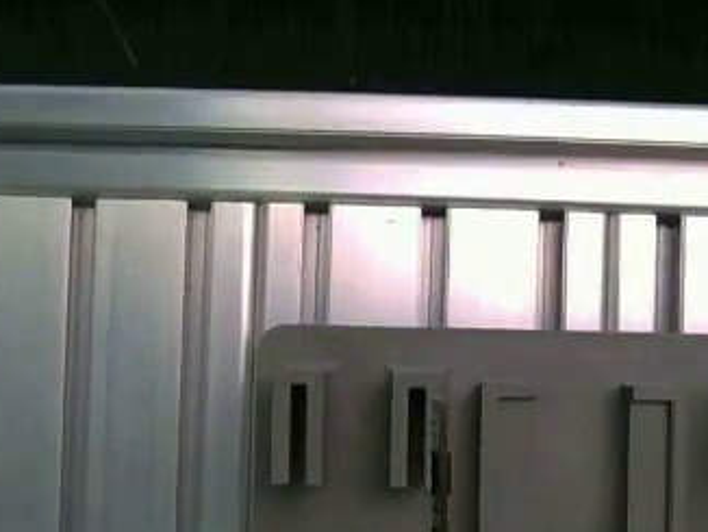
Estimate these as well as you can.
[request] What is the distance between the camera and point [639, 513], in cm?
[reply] 26.3 centimetres
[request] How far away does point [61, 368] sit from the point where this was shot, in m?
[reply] 0.290 metres
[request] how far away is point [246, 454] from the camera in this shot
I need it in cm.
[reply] 28.4 centimetres
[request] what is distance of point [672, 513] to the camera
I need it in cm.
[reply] 26.1 centimetres
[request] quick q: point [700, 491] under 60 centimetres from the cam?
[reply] yes
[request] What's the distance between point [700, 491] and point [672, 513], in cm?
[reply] 1.8 centimetres
